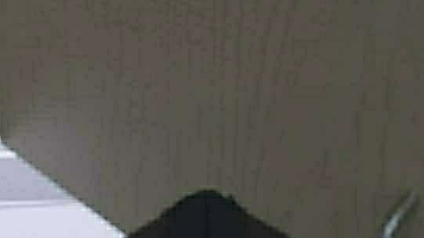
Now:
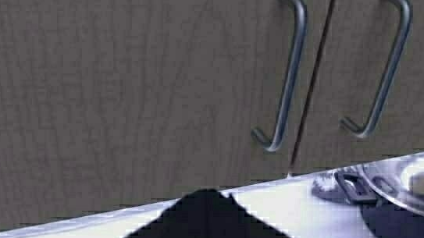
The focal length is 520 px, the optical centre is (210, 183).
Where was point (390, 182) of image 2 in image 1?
out of view
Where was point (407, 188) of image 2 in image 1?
out of view
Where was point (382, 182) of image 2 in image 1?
out of view
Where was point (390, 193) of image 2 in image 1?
out of view
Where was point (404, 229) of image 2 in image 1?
out of view
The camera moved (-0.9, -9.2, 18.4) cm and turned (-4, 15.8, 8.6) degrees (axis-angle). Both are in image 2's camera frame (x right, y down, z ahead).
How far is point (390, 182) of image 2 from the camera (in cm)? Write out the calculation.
Same point in image 1: out of view, so can't triangulate
Depth ≈ 77.5 cm
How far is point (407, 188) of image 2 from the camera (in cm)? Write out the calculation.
Same point in image 1: out of view, so can't triangulate
Depth ≈ 77.0 cm
